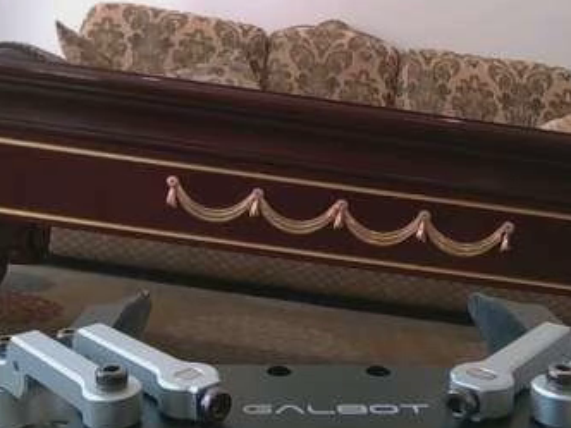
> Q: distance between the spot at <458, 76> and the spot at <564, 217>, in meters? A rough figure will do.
1.8
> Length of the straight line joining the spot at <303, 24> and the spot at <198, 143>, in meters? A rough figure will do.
2.2
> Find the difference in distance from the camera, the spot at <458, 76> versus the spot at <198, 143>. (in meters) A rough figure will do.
1.8
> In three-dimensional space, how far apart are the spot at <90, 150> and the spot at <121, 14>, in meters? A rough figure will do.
1.9
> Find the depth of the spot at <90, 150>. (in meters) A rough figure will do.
0.9
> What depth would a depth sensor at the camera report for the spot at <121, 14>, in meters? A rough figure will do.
2.6
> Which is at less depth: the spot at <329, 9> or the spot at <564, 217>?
spot at <564, 217>
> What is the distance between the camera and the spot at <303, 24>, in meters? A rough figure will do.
2.9
